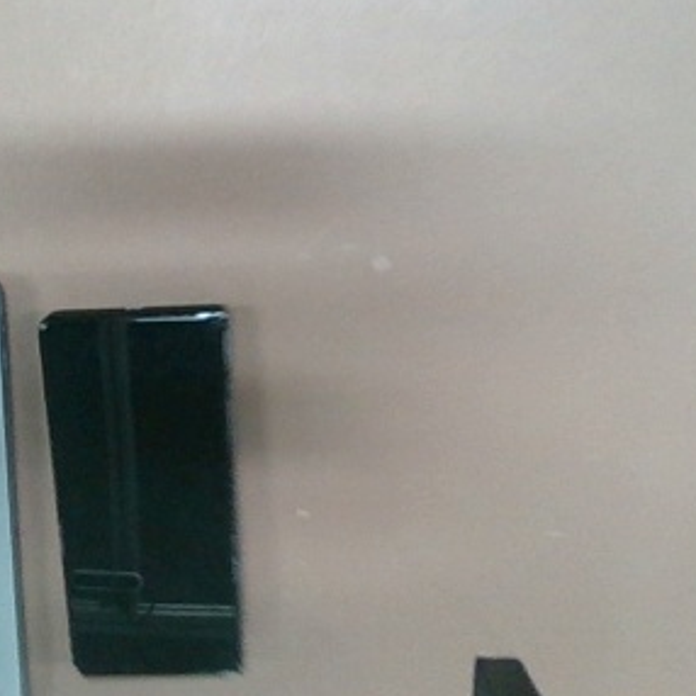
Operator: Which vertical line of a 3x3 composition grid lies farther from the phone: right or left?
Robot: Right.
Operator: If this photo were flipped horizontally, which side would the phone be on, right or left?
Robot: Right.
